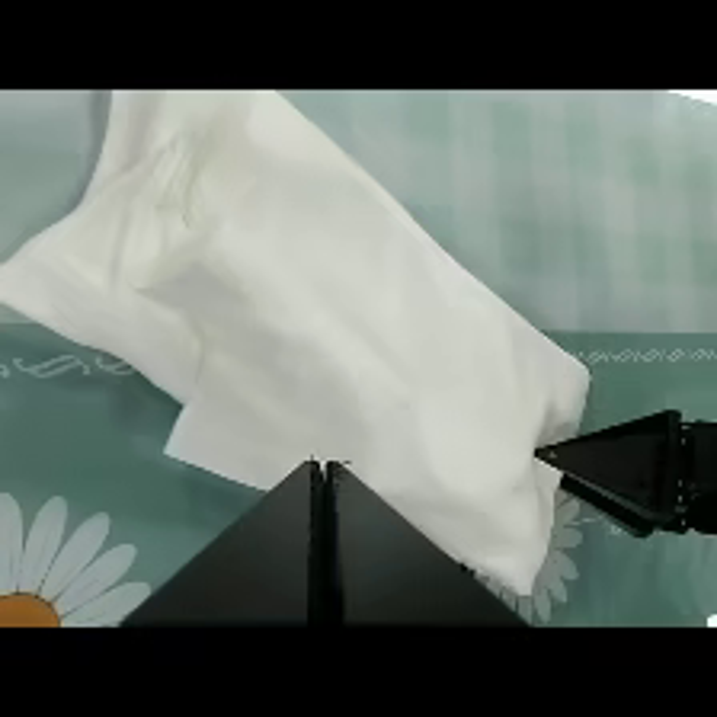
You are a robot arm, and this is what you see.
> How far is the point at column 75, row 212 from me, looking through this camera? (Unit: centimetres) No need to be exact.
34cm.
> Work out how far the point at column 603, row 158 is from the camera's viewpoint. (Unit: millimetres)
566mm.
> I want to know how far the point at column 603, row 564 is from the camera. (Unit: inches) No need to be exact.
21in.
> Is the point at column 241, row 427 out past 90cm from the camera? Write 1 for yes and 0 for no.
0
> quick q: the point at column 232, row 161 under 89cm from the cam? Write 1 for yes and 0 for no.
1
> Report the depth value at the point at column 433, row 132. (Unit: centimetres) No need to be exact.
47cm.
